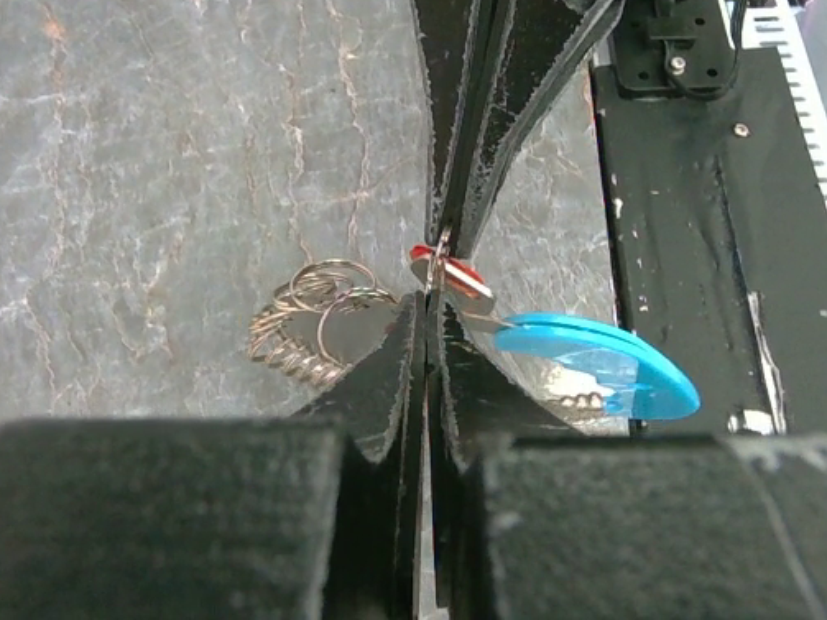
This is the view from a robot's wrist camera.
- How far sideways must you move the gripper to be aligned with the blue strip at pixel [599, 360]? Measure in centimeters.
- Right: 5cm
